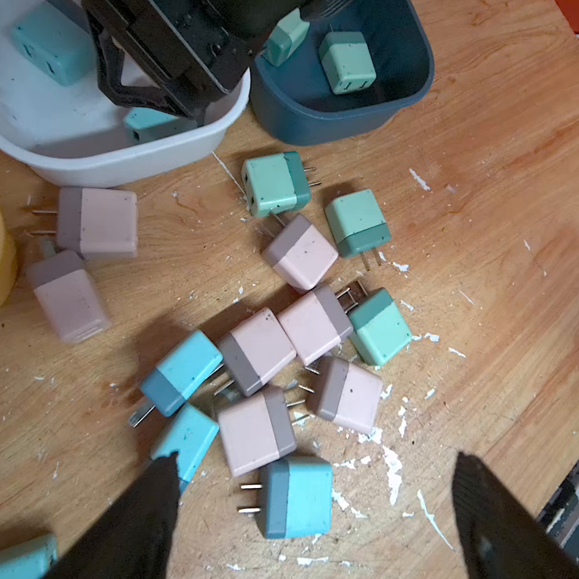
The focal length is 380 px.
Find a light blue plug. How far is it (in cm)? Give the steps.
Pixel: (296, 496)
Edge pixels: (257, 496), (332, 498)
Apparent size = sqrt((332 - 257)^2 + (498 - 496)^2) = 75 px
Real size: about 4.9 cm
Depth = focal length * real size / apparent size = 380 * 4.9 / 75 = 24.8 cm
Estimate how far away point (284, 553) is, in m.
0.26
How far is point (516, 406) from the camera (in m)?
0.35
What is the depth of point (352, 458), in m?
0.29
